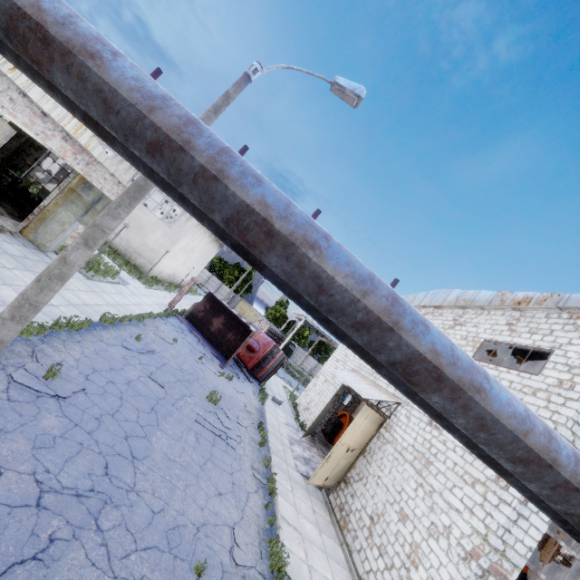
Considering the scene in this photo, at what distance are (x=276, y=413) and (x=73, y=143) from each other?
58.6ft

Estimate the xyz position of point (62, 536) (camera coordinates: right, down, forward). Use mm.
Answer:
(-3414, 3685, 4344)

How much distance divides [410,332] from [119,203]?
6560 mm

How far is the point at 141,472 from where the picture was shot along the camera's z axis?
650 cm

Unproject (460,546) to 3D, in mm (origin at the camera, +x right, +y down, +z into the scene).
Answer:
(4480, 6714, 7605)

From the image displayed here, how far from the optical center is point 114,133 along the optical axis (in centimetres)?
242

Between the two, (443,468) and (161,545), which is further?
(443,468)

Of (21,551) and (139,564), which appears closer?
(21,551)

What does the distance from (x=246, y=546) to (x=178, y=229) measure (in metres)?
25.3

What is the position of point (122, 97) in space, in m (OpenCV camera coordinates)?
(-1.28, -1.47, 2.22)

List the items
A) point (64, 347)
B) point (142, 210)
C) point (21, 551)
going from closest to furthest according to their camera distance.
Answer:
point (21, 551)
point (64, 347)
point (142, 210)

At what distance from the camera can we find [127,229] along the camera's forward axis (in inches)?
1046

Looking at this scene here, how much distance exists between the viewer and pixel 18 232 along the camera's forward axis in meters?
13.3

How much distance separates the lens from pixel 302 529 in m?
9.21

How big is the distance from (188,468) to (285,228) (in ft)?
26.4

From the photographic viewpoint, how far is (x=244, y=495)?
8.56 m

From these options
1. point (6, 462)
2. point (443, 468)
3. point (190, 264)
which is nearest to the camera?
point (6, 462)

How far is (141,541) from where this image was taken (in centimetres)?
515

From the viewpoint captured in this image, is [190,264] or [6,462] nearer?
[6,462]

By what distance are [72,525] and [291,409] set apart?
64.6 feet

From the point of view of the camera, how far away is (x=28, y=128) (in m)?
10.5

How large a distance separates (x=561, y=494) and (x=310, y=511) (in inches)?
409

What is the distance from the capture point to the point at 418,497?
9.55 metres
